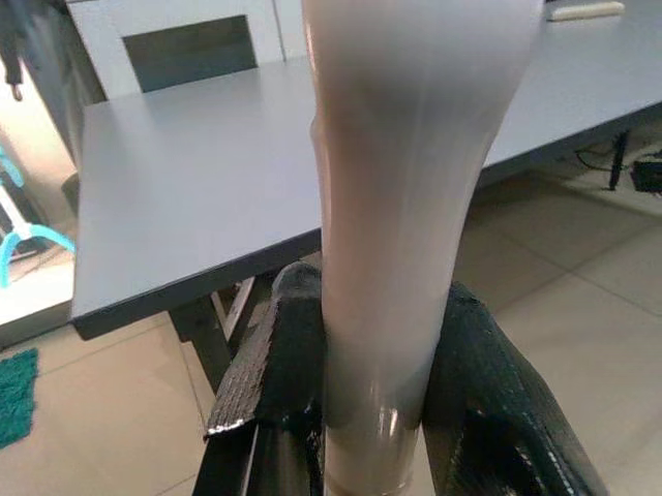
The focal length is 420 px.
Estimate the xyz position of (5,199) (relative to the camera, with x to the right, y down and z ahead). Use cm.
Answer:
(-80.3, -12.0, 102.3)

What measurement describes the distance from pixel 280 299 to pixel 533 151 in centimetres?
29.1

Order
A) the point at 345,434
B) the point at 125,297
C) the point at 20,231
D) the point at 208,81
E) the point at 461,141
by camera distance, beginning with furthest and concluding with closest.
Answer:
the point at 20,231, the point at 208,81, the point at 125,297, the point at 345,434, the point at 461,141

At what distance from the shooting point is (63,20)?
0.793m

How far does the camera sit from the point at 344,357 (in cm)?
6.8

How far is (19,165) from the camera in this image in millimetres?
1013

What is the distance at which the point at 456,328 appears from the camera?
67 millimetres

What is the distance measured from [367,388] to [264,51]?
87.3 cm

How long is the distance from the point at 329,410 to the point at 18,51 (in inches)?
44.56

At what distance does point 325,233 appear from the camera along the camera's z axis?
0.209 ft

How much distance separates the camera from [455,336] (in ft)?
0.215

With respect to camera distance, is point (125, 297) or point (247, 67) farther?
point (247, 67)

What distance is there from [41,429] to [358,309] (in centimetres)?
111.2

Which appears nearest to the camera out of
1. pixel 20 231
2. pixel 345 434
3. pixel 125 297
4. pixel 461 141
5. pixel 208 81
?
pixel 461 141

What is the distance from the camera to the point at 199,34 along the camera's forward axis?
0.797 meters

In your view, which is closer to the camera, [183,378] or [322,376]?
[322,376]

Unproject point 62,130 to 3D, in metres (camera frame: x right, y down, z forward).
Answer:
(-0.624, -0.273, 0.962)

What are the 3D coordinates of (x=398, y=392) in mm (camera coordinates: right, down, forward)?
(11, 24, 71)

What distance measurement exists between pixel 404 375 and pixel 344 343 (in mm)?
12

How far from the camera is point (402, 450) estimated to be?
0.082m

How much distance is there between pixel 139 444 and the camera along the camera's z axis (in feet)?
2.741

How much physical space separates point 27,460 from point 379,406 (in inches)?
42.12

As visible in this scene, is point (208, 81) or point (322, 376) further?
point (208, 81)
